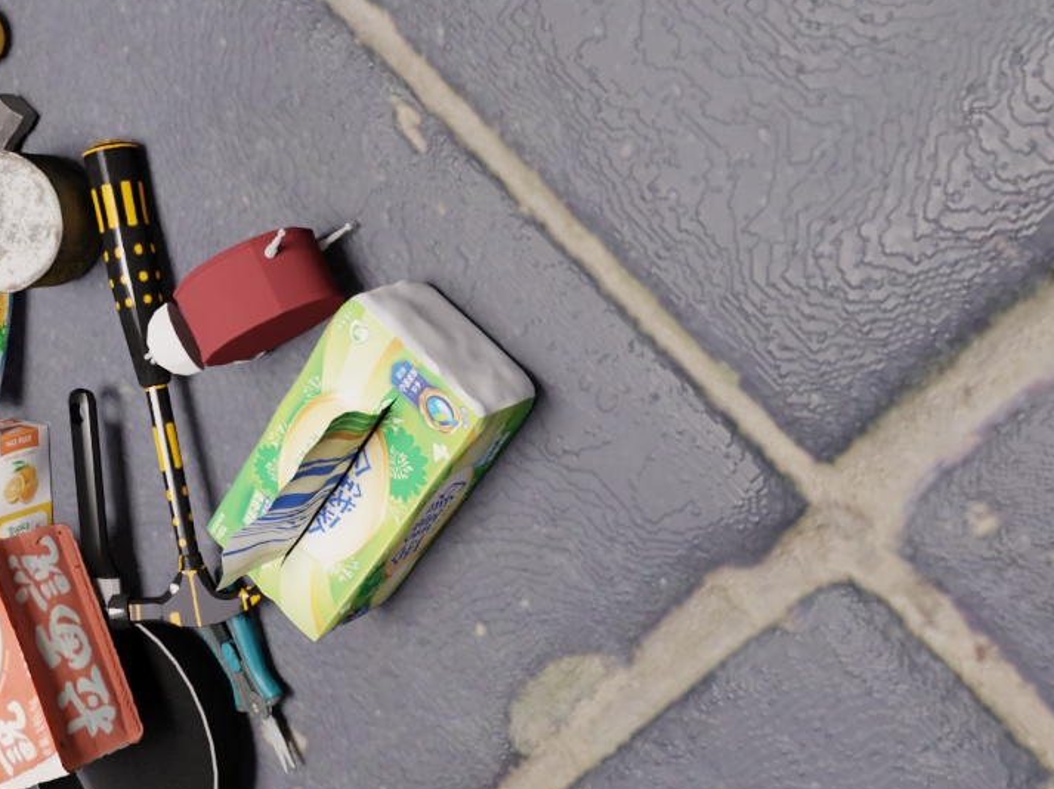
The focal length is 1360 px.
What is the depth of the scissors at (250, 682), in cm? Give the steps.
Edge pixels: (224, 621), (298, 768)
Physical size parallel to the image plane ≈ 11.2 cm
Size in pixels = sqrt((298 - 224)^2 + (768 - 621)^2) = 165 px
Distance from the camera = focal length * physical size / size in pixels = 1360 * 11.2 / 165 = 92.3 cm
